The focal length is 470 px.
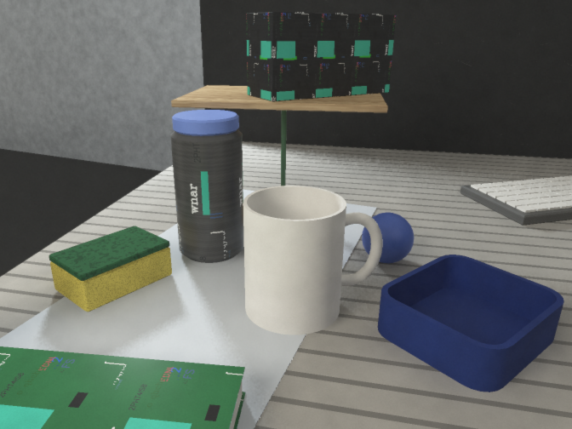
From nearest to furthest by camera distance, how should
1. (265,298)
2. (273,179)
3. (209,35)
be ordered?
(265,298) < (273,179) < (209,35)

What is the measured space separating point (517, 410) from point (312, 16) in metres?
0.416

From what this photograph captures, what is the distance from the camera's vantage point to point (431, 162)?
0.899m

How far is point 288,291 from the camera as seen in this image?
1.218 feet

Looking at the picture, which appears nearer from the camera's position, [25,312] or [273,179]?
[25,312]

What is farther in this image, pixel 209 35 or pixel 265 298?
pixel 209 35

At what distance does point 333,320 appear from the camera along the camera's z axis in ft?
1.320

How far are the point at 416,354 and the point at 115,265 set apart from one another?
0.267 meters

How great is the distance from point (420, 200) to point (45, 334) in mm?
521

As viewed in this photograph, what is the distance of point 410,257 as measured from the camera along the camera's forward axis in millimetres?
524

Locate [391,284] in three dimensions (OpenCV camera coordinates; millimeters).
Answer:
(88, 59, 395)

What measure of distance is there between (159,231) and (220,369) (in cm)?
30.2

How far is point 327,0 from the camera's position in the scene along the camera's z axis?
911mm

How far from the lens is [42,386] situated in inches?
11.59

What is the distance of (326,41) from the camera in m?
0.531

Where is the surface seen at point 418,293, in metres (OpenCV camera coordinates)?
(0.119, 0.071, 0.428)

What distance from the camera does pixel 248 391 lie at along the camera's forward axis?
32.5 centimetres

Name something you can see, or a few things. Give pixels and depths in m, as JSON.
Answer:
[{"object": "tray", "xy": [473, 313], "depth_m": 0.417}, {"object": "sponge", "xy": [110, 266], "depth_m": 0.415}, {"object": "jar", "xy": [208, 184], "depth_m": 0.463}, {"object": "ball", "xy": [391, 237], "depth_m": 0.479}]
